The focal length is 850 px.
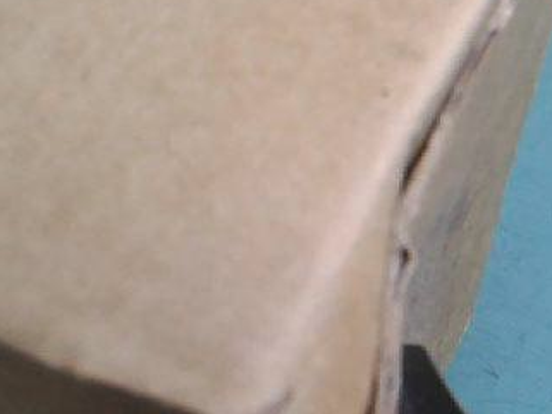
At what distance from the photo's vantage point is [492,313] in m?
0.303

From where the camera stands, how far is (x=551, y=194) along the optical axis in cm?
31.5

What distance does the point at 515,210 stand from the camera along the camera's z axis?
1.029 ft

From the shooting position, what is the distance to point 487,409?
0.293m

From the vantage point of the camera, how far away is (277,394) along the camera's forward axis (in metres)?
0.077

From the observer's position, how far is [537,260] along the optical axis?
0.308 metres
